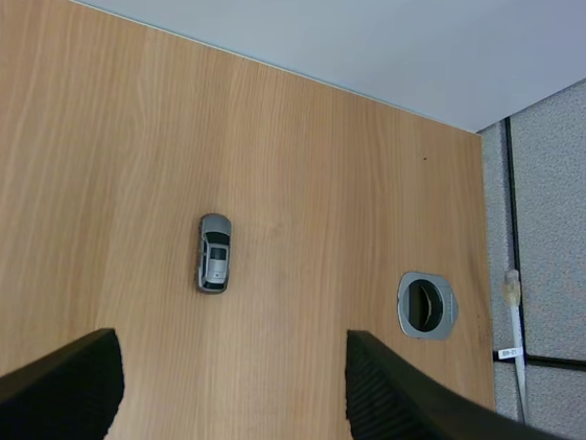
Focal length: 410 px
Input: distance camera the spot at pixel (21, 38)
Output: 32.1 cm.
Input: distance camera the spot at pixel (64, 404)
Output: 8.3 cm.
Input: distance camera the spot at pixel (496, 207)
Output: 48.6 cm.
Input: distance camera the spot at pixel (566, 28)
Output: 34.5 cm.
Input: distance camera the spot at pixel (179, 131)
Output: 36.1 cm.
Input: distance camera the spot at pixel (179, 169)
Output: 35.4 cm.
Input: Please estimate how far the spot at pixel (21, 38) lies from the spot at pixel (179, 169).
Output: 16.1 cm.
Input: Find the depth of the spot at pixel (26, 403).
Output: 7.1 cm.
